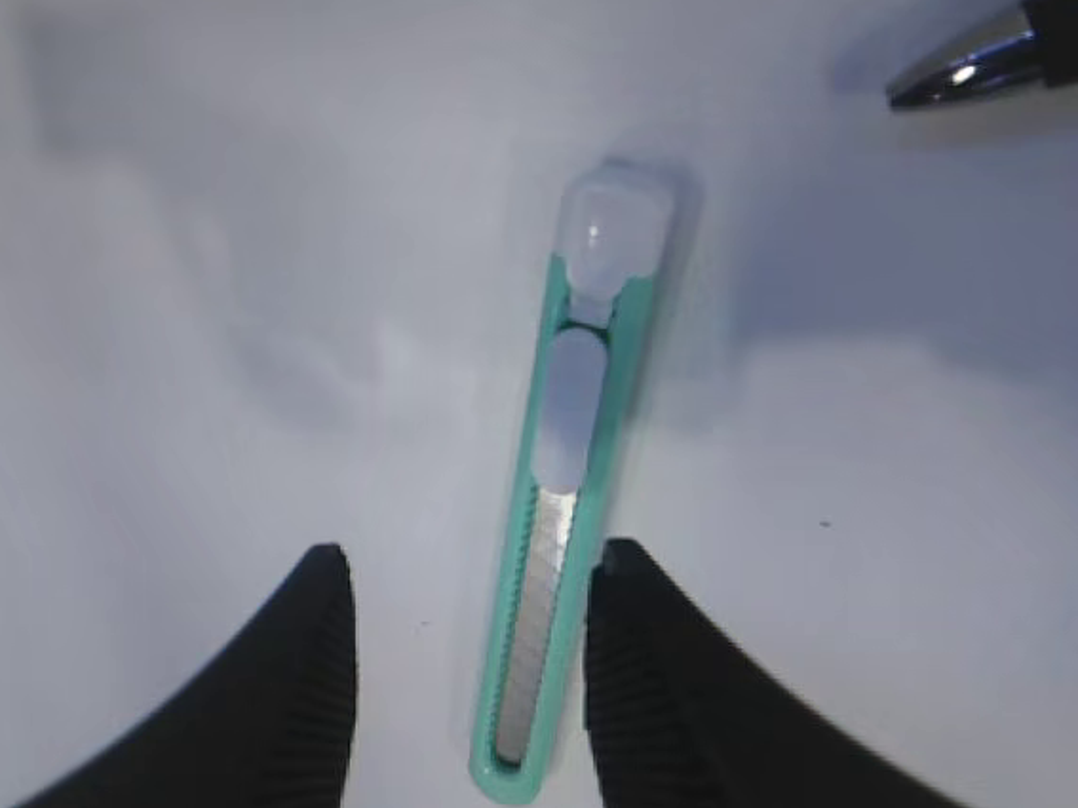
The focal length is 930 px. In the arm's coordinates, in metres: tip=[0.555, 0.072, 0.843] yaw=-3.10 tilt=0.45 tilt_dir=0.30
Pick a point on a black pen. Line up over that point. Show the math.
Black pen: pixel (1025, 48)
Spot straight below the gripper: (547, 438)
Offset right in the picture ≈ 0.051 m
Offset up in the picture ≈ 0.062 m
Picture right, in the arm's axes = (cos(yaw), sin(yaw)) = (cos(-3.10), sin(-3.10)) = (-0.999, -0.042)
Picture up, in the arm's axes = (-sin(yaw), cos(yaw)) = (0.042, -0.999)
Move = offset right * picture right + offset up * picture up = 0.051 * (-0.999, -0.042) + 0.062 * (0.042, -0.999) = (-0.048, -0.064) m
Goal = tip + move = (0.555, 0.072) + (-0.048, -0.064) = (0.507, 0.008) m
Length of the move = sqrt((-0.048)^2 + (-0.064)^2) = 0.080 m
Lined up already (within 0.02 m)? 0.080 >= 0.02, so no
